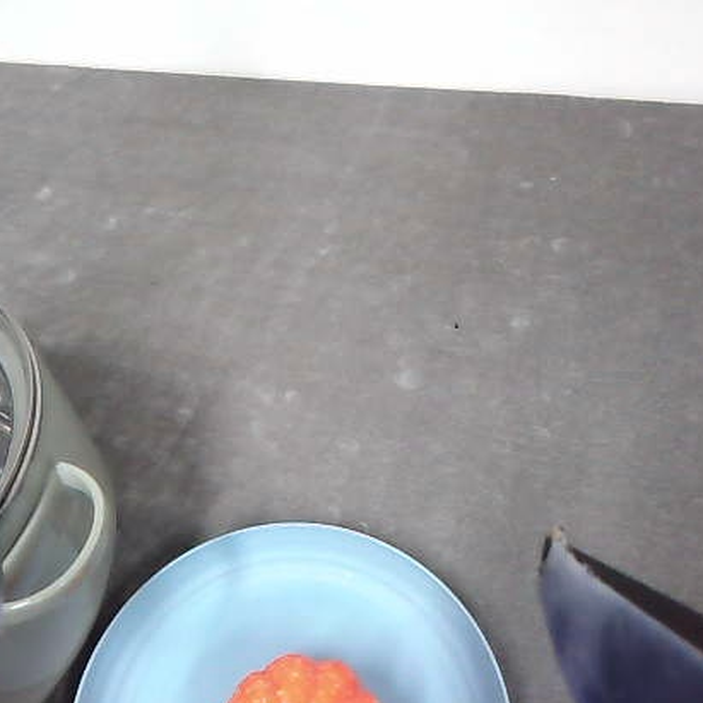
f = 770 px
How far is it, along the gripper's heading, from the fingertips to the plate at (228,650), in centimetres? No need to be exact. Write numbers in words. twenty-one centimetres
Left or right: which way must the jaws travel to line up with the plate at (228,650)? left
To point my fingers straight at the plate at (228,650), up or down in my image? down
